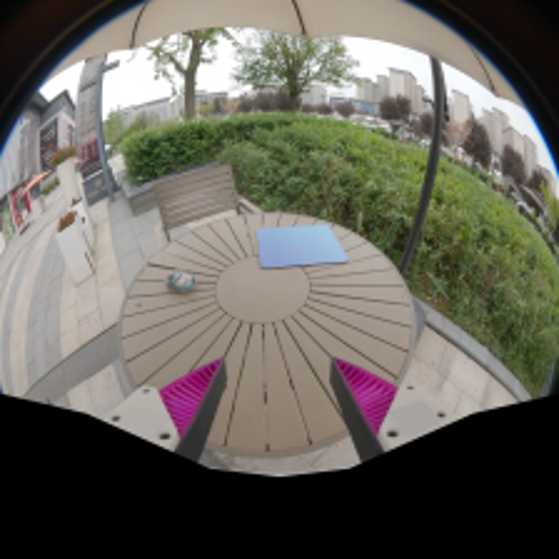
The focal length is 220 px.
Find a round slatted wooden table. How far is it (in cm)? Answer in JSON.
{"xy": [263, 338], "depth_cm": 45.4}
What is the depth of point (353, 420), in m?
0.09
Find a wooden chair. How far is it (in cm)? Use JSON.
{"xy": [198, 195], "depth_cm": 112.9}
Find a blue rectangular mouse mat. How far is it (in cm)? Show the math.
Location: (303, 248)
Edges: (258, 249), (337, 243)
Size in the image = sqrt((337 - 258)**2 + (249 - 243)**2) = 79 px
Physical size ~ 25.9 cm
Distance from the camera = focal length * physical size / size in the image = 220 * 25.9 / 79 = 72.1 cm
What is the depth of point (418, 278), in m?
1.52
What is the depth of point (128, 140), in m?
2.16
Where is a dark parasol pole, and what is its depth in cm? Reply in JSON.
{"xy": [430, 175], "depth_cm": 67.9}
